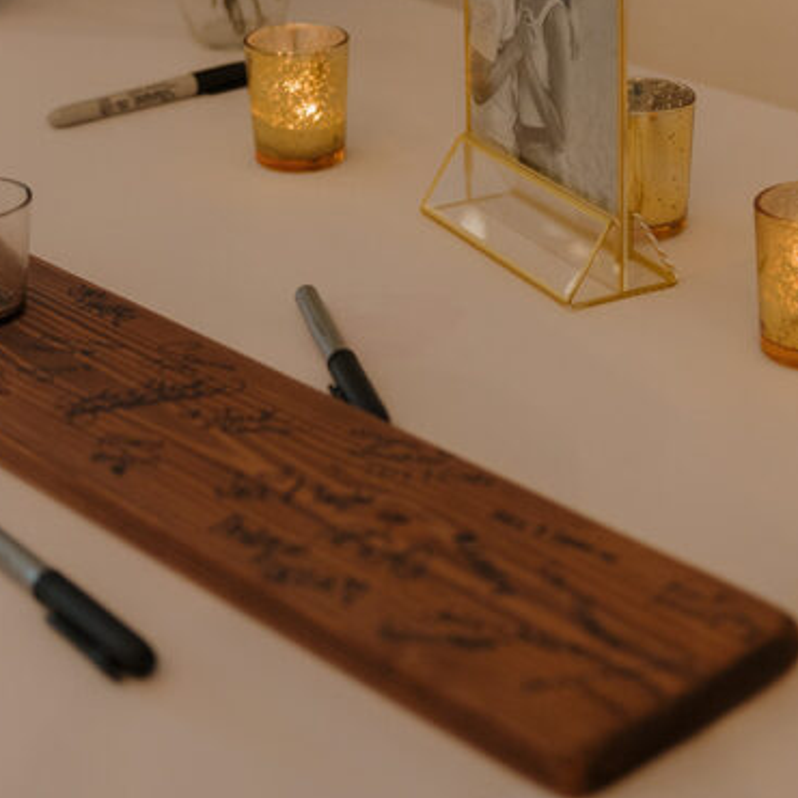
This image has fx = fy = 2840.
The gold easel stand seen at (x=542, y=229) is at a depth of one thousand one hundred twenty-seven millimetres.
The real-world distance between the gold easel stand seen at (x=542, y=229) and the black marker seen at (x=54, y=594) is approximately three hundred millimetres.
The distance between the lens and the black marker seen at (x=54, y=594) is eight hundred ninety-three millimetres.
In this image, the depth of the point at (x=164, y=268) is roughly one thousand one hundred three millimetres.
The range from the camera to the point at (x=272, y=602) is eight hundred eighty-three millimetres.
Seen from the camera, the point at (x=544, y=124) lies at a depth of one thousand ninety-six millimetres.
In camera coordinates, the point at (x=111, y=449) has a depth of nine hundred fifty-five millimetres.
